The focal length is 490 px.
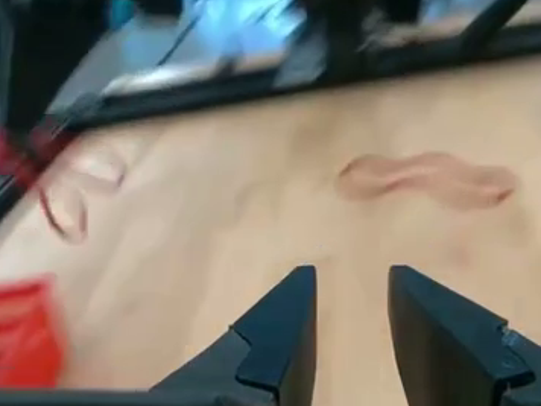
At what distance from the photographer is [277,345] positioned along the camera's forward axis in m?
0.07

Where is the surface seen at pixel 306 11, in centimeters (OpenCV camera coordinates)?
(4.0, -21.2, 54.6)

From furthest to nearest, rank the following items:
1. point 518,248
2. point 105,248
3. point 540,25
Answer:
1. point 540,25
2. point 105,248
3. point 518,248

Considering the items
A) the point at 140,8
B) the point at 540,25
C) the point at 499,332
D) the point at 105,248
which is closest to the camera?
the point at 499,332

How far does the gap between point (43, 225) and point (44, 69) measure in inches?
10.49

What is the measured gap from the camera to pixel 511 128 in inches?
16.86

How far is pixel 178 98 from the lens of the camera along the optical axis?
0.64 meters

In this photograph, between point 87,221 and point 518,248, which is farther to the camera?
point 87,221

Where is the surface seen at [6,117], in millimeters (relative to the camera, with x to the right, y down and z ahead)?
(-140, -45, 274)

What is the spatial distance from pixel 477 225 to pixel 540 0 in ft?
1.47

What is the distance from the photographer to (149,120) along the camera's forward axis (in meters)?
0.64

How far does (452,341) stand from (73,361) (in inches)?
12.88

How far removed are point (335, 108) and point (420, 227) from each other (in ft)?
0.75

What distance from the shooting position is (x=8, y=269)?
0.45 meters

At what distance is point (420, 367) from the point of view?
8.5 cm

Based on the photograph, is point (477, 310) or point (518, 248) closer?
point (477, 310)

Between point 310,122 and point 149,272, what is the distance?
0.24 metres

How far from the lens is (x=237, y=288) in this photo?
1.173 ft

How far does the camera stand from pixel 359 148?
0.47m

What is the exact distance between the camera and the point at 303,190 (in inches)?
17.04

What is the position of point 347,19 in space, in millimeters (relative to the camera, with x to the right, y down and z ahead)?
(86, -204, 543)

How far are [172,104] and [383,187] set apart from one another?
332 millimetres

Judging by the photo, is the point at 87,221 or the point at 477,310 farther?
the point at 87,221
